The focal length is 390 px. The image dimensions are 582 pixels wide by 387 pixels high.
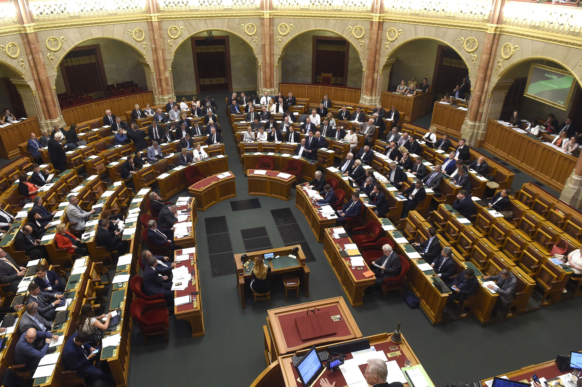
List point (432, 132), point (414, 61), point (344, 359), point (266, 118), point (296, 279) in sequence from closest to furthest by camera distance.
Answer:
point (344, 359), point (296, 279), point (432, 132), point (266, 118), point (414, 61)

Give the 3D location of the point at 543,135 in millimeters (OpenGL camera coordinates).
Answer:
(8850, 2034, -13602)

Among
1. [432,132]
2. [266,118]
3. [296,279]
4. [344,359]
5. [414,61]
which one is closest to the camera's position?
[344,359]

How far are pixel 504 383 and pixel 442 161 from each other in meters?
9.03

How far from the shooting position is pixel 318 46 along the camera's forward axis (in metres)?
22.1

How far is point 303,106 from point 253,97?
242 cm

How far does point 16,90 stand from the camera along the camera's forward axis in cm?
1692

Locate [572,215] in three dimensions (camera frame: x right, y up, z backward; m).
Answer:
(6.96, -0.55, -9.59)

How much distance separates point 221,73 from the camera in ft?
74.3

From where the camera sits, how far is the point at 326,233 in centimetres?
990

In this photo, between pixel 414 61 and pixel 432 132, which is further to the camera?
pixel 414 61

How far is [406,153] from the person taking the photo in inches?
498

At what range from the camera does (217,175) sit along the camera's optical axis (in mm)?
12836

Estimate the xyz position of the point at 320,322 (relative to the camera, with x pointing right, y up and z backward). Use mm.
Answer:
(513, -2237, -6723)

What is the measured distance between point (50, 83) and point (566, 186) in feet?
61.3

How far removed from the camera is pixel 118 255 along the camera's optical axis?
1004cm

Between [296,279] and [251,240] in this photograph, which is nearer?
[296,279]

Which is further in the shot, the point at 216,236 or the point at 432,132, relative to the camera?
the point at 432,132

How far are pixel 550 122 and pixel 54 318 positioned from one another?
16.1 meters

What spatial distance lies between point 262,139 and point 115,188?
5.59m

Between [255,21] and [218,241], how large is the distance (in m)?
12.7

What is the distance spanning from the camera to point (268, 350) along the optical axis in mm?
7160

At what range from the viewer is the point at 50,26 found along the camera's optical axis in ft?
49.3
